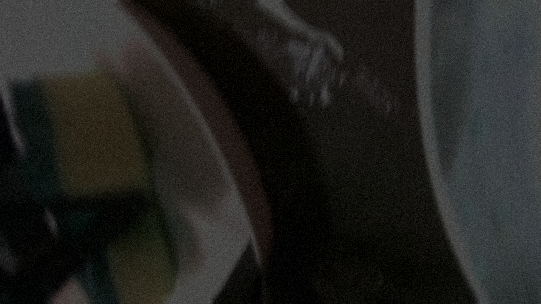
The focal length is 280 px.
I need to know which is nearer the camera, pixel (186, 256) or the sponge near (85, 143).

the sponge near (85, 143)

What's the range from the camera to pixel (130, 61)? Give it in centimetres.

around 10.3 cm

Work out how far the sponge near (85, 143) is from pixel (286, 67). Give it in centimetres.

around 7.5 cm

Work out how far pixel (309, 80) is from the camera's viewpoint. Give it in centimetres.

around 7.1 cm

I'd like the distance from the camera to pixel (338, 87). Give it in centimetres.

around 6.8 cm

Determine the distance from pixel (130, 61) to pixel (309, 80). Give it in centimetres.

around 7.3 cm

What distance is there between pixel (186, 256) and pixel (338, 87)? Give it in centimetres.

around 10.2 cm

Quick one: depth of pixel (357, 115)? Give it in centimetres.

around 6.7 cm

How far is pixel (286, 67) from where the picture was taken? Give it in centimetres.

around 7.3 cm

